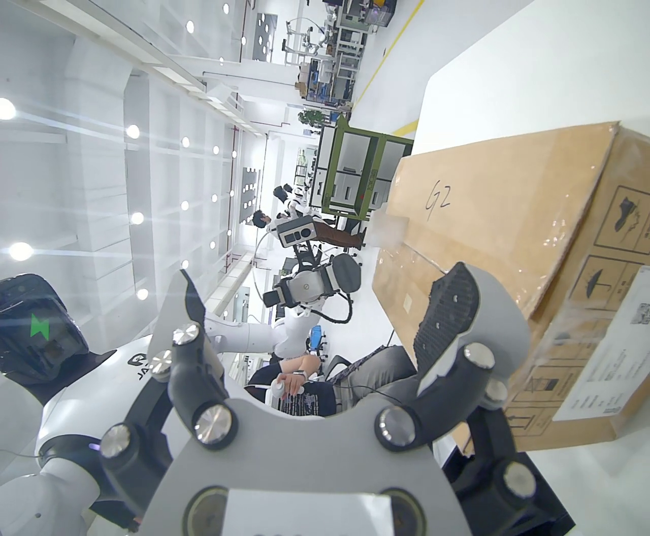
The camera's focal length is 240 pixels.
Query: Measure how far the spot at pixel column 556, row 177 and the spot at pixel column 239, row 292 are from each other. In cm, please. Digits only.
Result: 663.9
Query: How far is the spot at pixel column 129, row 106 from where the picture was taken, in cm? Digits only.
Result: 394.5
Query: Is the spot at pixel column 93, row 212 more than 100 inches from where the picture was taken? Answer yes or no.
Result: yes
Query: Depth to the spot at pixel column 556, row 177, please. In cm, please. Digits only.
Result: 13.0
